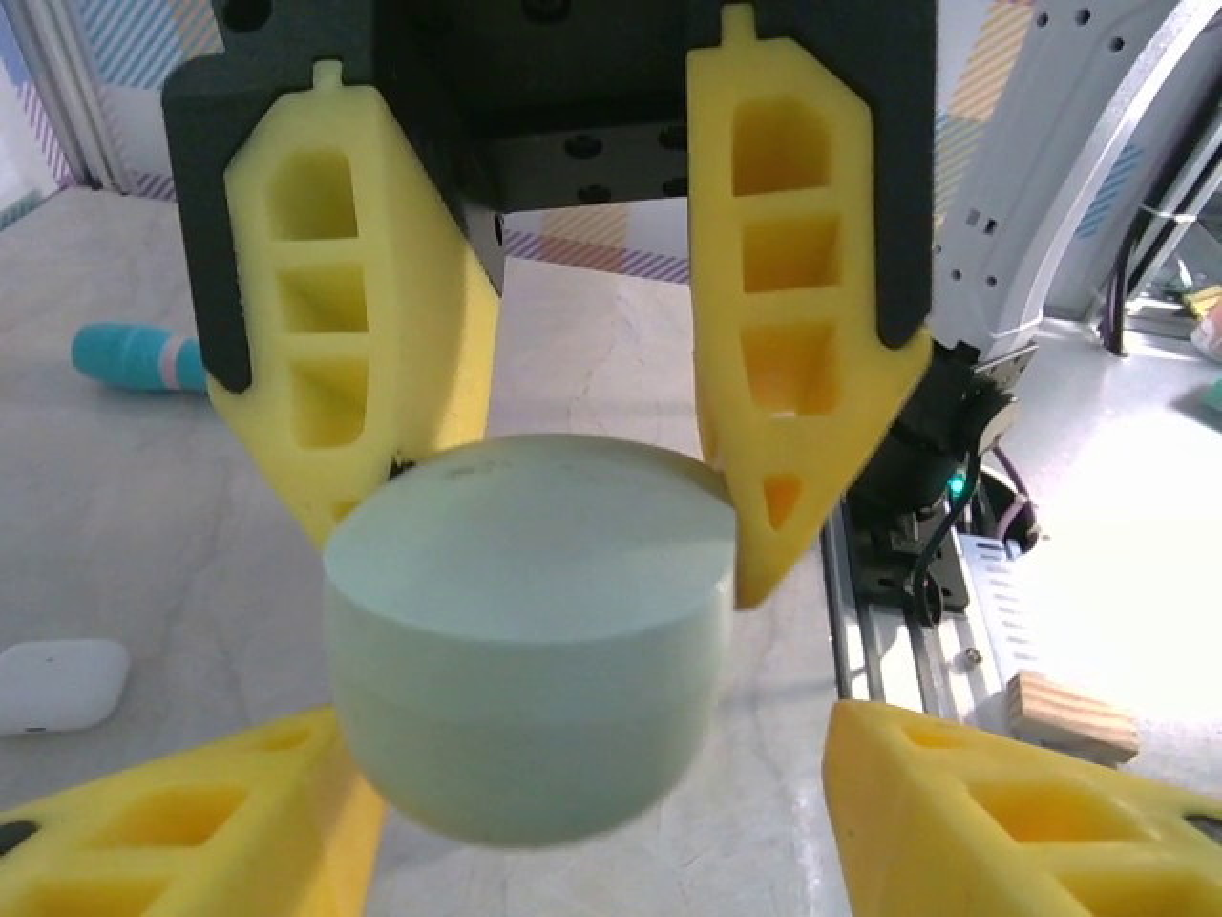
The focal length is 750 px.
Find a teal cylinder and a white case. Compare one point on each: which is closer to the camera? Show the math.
Teal cylinder: pixel (134, 356), depth ≈ 49.9 cm
White case: pixel (58, 684), depth ≈ 34.8 cm
Comparison: 34.8 < 49.9
Closer: white case
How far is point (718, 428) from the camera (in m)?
0.085
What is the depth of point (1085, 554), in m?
0.514
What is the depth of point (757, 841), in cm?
35.1
